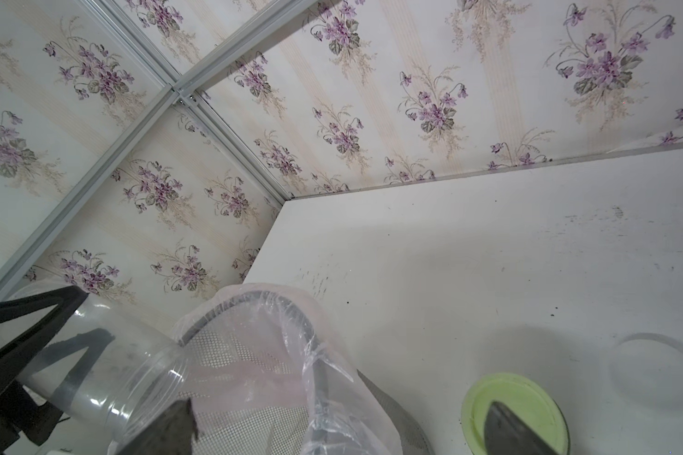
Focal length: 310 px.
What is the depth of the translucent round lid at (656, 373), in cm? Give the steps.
True size ≈ 7.3 cm
Endpoints: (648, 407), (666, 336)
Size in pixels = sqrt((666 - 648)^2 + (407 - 336)^2) = 73 px
Depth = focal length * true size / size in pixels = 310 * 7.3 / 73 = 31.0 cm
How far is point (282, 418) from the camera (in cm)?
40.7
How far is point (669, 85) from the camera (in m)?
0.411
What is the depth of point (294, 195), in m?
0.956
